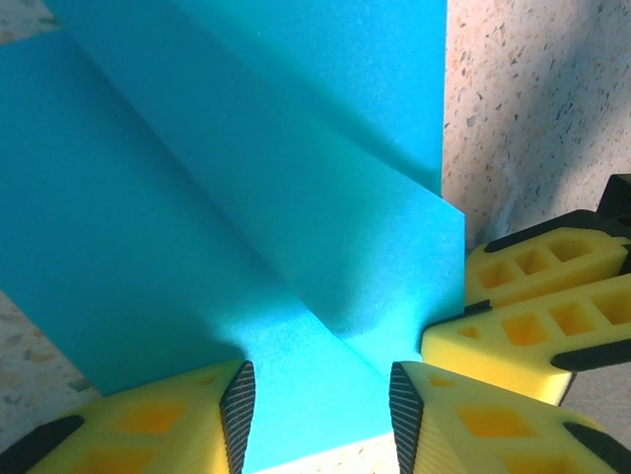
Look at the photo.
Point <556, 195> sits 7.1 inches from the camera.
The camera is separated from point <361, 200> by 3.4 inches.
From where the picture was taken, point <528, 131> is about 5.5 inches away.
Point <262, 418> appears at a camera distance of 4.0 inches.
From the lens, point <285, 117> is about 2.7 inches away.
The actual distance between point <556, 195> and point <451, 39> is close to 4.8 inches.
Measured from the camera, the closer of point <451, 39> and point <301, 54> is point <301, 54>.
